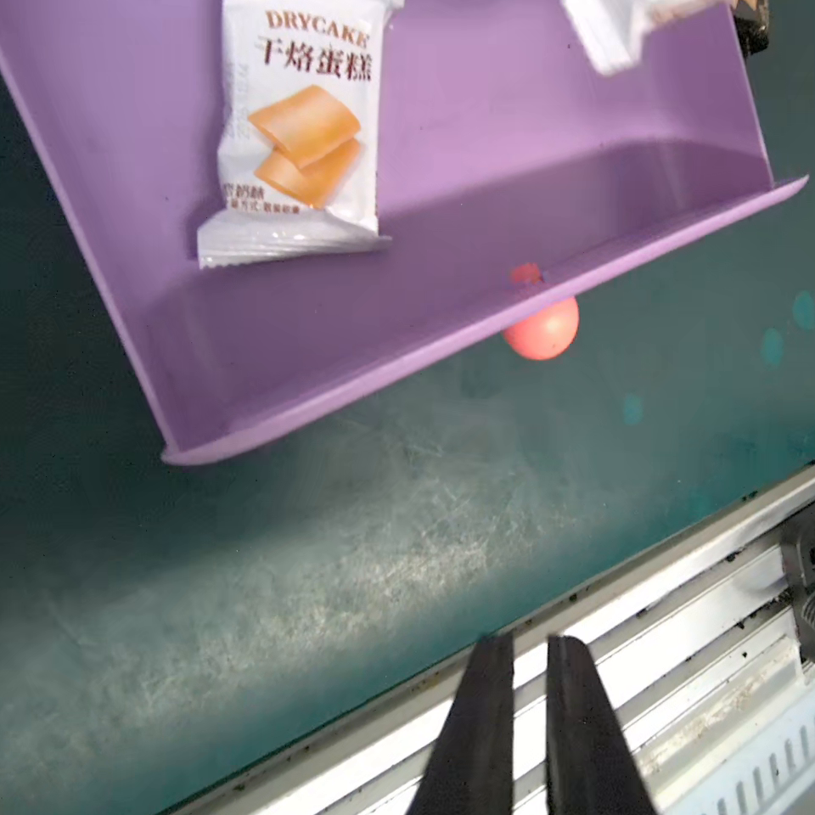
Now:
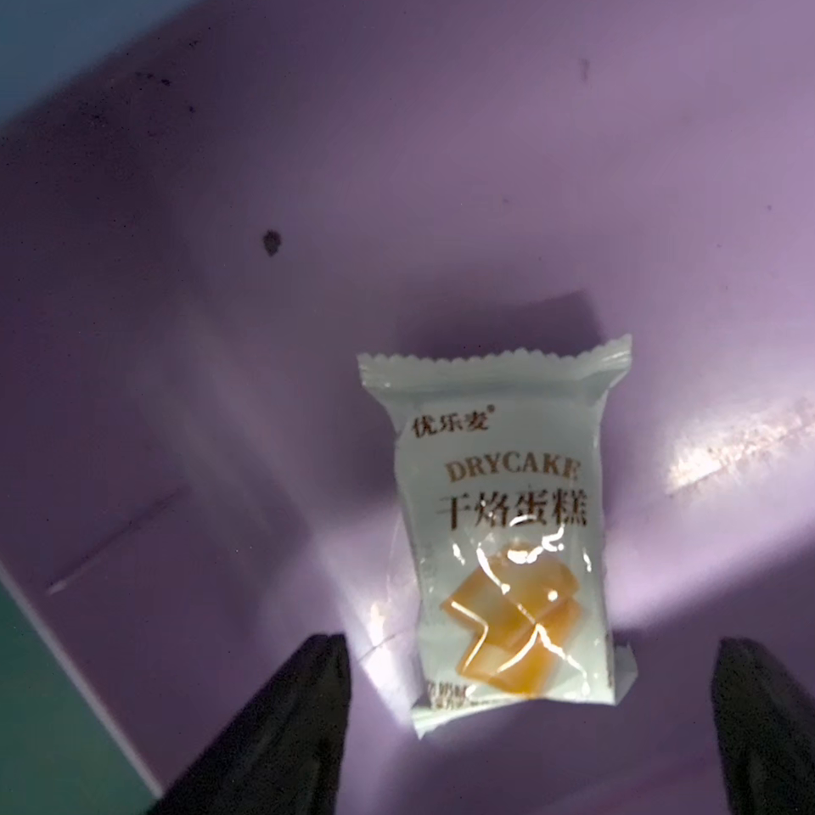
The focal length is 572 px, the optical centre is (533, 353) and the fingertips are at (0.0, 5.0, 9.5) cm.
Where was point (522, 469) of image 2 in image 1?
[326, 32]
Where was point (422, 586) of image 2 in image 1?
[233, 101]
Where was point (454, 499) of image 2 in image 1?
[269, 41]
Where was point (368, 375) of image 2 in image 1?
out of view
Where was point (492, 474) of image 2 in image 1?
[303, 30]
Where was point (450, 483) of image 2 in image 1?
[268, 27]
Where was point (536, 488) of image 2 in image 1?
[335, 48]
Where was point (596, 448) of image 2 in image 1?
[379, 40]
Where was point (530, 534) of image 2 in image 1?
[326, 82]
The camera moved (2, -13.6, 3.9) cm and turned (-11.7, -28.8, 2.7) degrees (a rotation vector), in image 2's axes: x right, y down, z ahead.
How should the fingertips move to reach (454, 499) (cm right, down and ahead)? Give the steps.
Same point in image 1: (269, 41)
Lens distortion: small
Corrected for the turn = (269, 41) rotated by (11.7, 28.8, -2.7) degrees = (543, -80)
Parallax in y = -80 - 499 = -579 px
Pixels from centre = -80 - 353 = -433 px
Depth = (focal length * move down - pixels from centre * move ahead) / parallax = (572 * (-13.6) - (-433) * 3.9) / (-579) = (-7779.2 - (-1688.7)) / (-579) = -6090.5 / (-579) = 10.5 cm
Right of the camera ≈ -1.4 cm
Down from the camera ≈ 2.5 cm
Offset = (right, down, depth) - fingertips = (-1.4, 2.5, 10.5) - (0.0, 5.0, 9.5) = (-1.4, -2.5, 1.0) cm
Between the fingers? no
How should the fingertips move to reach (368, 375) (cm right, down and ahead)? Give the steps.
Same point in image 1: out of view, so can't triangulate
Estimated depth ≈ 11.2 cm
Right of the camera = (x - centre x) * depth / focal length = (368 - 533) * 11.2 / 572 = -3.2 cm
Down from the camera = (y - centre y) * depth / focal length = (375 - 353) * 11.2 / 572 = 0.4 cm
Offset = (right, down, depth) - fingertips = (-3.2, 0.4, 11.2) - (0.0, 5.0, 9.5) = (-3.2, -4.6, 1.7) cm
Between the fingers? no
